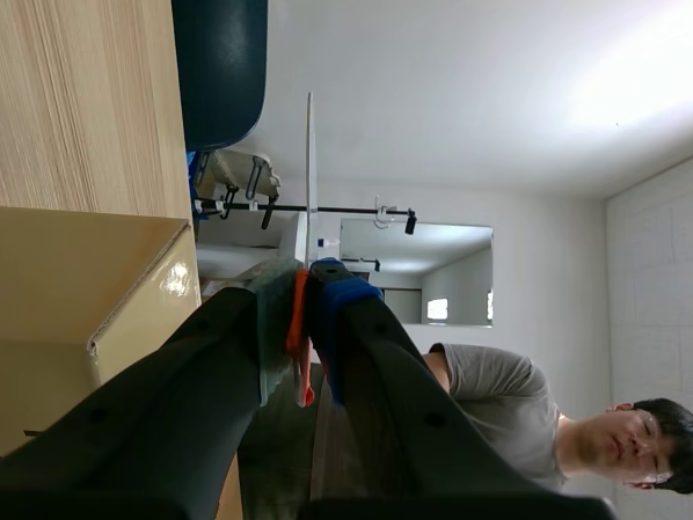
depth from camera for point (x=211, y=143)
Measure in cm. The camera is 55 cm from point (x=211, y=143).
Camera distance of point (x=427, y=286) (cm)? It's roughly 305 cm from the lens.
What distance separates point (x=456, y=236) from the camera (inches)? Depth: 104 in.
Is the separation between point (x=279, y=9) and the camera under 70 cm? no
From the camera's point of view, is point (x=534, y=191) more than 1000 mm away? yes
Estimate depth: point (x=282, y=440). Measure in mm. Approximately 1052 mm.
